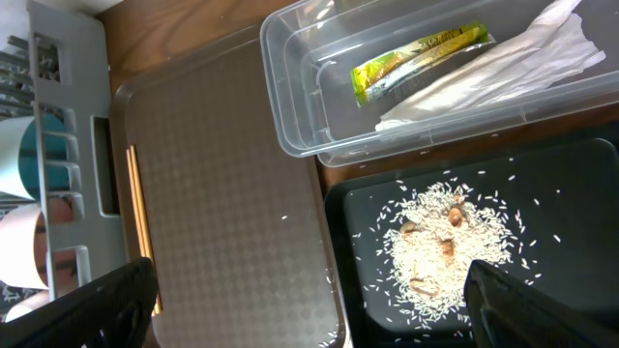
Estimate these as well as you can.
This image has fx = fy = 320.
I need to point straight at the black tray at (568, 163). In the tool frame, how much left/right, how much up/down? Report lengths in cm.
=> 23.3 centimeters to the right / 3.7 centimeters down
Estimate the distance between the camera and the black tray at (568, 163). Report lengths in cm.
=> ~27.8 centimeters
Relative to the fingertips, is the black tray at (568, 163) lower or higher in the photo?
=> higher
